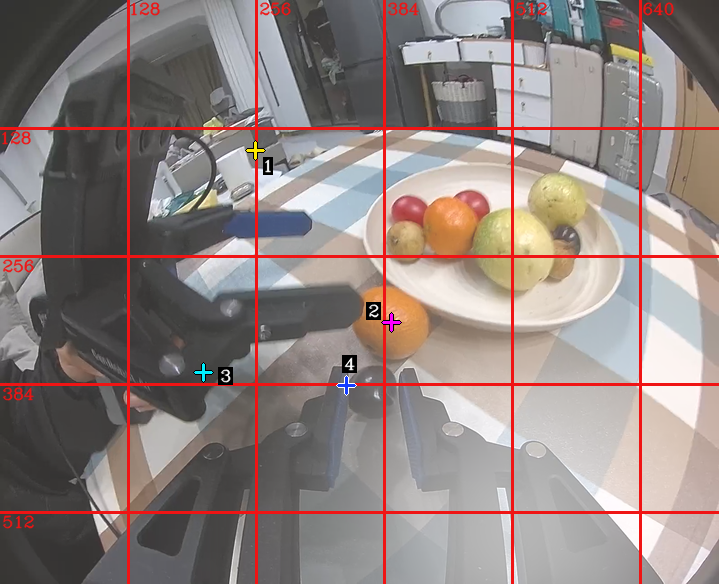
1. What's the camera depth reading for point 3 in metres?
0.066
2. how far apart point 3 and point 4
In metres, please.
0.064
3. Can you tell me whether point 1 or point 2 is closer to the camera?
point 2
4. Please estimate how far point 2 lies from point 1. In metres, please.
1.547
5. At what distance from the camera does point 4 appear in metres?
0.116
